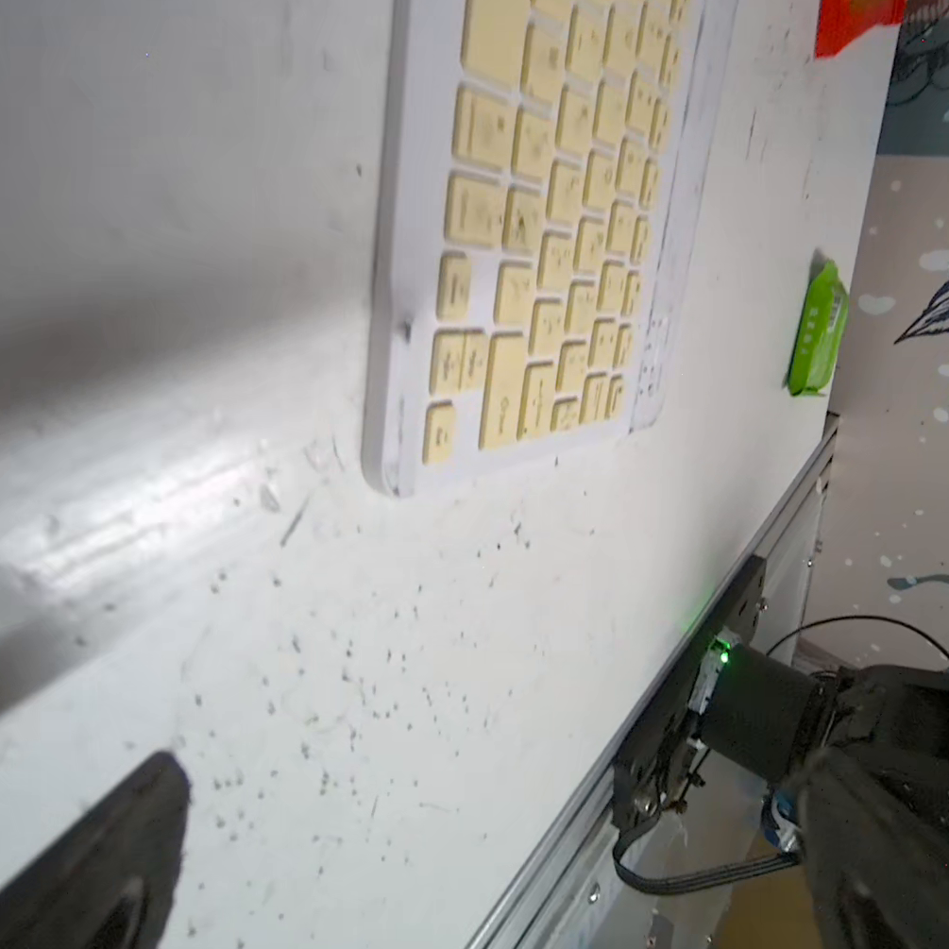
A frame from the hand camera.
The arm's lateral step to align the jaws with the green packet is 0.210 meters right.
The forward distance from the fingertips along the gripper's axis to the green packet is 0.323 meters.
